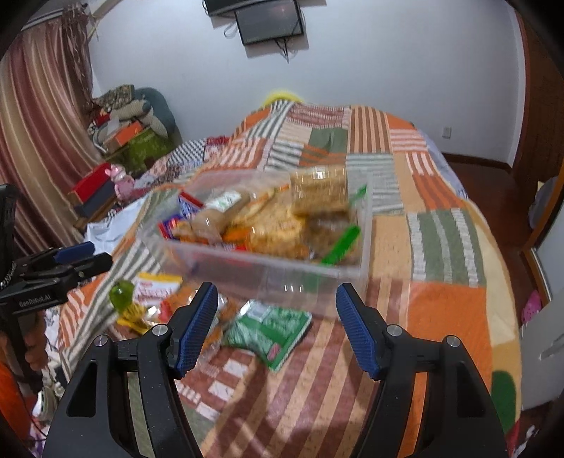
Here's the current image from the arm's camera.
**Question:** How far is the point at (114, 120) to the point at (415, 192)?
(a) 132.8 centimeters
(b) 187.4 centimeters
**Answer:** (b)

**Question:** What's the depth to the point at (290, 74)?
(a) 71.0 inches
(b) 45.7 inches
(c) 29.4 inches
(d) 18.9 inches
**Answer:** (b)

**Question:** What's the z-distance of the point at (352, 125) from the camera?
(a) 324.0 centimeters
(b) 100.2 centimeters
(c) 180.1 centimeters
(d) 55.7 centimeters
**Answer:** (d)

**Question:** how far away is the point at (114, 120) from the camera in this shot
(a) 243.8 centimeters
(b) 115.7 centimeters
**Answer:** (b)

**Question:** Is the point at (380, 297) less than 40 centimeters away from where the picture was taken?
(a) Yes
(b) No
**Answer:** (a)

